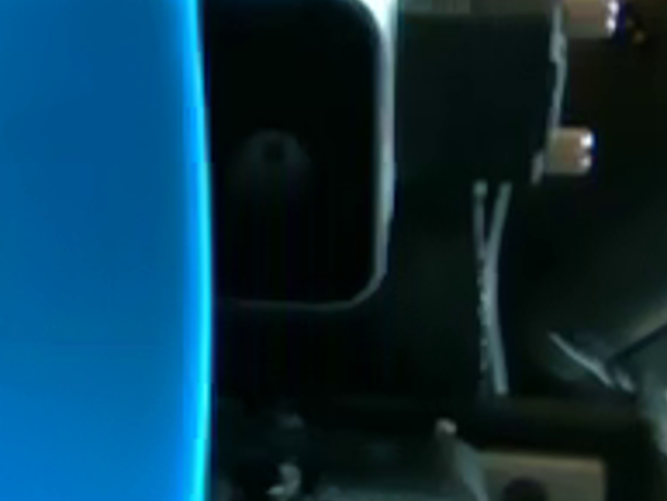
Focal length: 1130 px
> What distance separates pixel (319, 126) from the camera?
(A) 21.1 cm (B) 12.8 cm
B
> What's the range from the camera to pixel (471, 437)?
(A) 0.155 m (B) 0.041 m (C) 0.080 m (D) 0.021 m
A
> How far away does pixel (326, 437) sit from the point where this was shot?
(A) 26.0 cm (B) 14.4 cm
B
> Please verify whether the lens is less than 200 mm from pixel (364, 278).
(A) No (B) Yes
B
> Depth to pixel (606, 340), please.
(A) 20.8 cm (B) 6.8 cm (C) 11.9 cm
A
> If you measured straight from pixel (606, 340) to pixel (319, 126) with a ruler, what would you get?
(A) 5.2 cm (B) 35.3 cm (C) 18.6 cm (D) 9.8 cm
D
